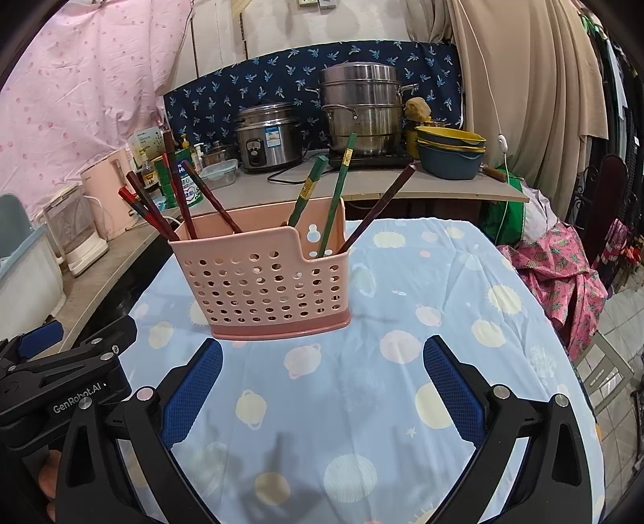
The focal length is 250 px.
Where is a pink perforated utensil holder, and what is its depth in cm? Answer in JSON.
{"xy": [260, 282], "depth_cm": 25.2}
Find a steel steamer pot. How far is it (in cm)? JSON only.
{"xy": [361, 95], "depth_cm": 61.8}
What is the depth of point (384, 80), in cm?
58.7
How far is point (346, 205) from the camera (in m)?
0.632
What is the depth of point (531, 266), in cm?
62.5
